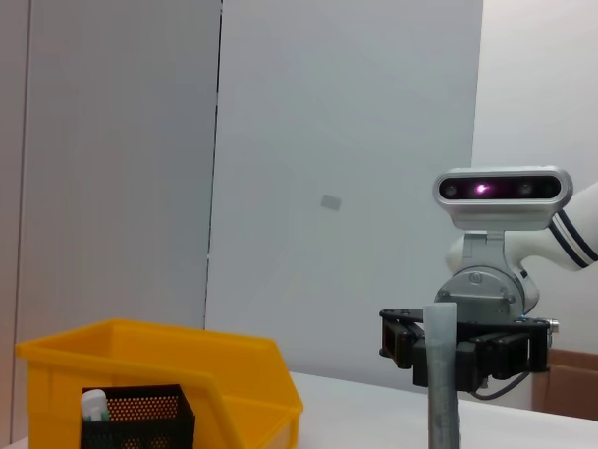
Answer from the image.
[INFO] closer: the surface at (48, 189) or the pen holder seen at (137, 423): pen holder seen at (137, 423)
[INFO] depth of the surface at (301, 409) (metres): 0.568
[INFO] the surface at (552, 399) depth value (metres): 2.435
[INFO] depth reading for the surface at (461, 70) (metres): 0.870
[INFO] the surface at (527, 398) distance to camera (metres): 2.637
